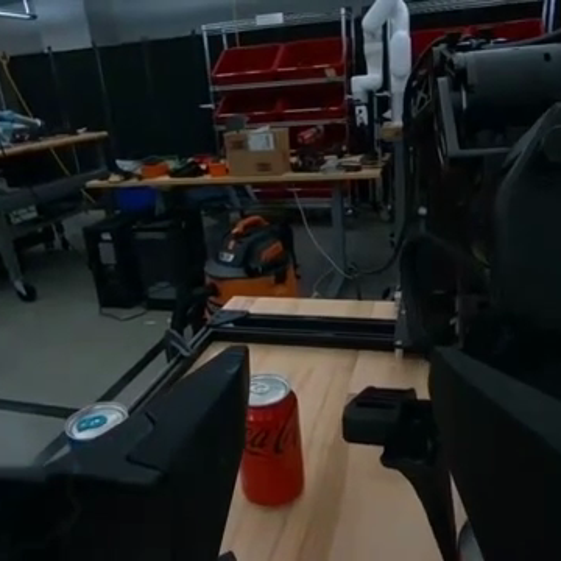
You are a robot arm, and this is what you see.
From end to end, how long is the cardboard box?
Approx. 1.2 ft.
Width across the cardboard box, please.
Approx. 0.8 ft.
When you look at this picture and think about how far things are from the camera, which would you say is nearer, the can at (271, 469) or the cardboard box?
The can.
